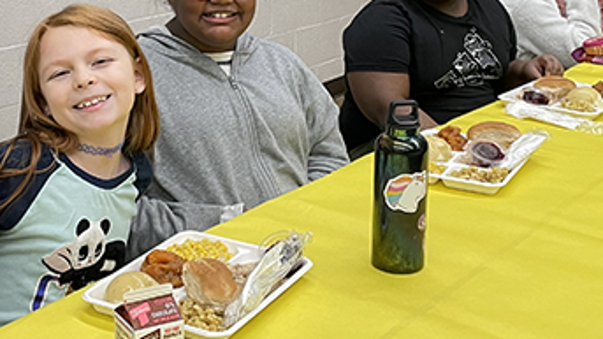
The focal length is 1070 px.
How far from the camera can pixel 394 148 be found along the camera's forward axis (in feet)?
4.86

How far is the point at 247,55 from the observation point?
218 centimetres

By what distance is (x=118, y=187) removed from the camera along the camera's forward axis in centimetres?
175

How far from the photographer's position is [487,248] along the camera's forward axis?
1639 millimetres

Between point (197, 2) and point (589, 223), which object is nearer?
point (589, 223)

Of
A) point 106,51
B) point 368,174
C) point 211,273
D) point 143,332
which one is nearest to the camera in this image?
point 143,332

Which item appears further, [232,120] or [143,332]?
[232,120]

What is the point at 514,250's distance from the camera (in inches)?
64.5

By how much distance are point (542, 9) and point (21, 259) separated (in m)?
2.07

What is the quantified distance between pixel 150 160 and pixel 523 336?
0.75 m

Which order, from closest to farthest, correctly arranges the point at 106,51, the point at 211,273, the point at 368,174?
the point at 211,273
the point at 106,51
the point at 368,174

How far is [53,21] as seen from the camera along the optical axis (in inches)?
65.3

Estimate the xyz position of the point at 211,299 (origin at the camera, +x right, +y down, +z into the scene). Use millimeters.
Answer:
(-110, 159, 1311)

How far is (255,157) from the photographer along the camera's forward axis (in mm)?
2138

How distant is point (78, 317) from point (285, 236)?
31cm

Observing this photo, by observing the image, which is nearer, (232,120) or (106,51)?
(106,51)

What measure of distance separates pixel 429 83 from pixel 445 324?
1.54 m

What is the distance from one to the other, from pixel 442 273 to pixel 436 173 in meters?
0.42

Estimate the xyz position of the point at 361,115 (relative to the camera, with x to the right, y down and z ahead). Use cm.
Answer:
(16, -15, 292)

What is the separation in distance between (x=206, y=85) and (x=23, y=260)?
2.02 ft

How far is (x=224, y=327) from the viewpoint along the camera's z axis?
1.29 m

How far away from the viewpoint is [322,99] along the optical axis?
2298mm

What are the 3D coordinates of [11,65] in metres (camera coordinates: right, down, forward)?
(-0.88, -0.31, 3.19)
